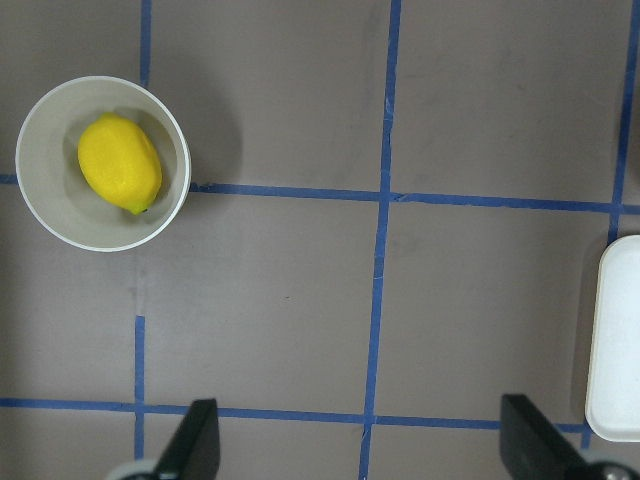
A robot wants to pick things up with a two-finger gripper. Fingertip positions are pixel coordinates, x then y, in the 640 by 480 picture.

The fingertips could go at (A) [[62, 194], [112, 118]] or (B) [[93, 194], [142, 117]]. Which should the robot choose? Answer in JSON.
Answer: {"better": "B", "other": "finger_hits_object"}

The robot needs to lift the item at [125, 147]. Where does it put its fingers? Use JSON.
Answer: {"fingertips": [[101, 200], [150, 122]]}

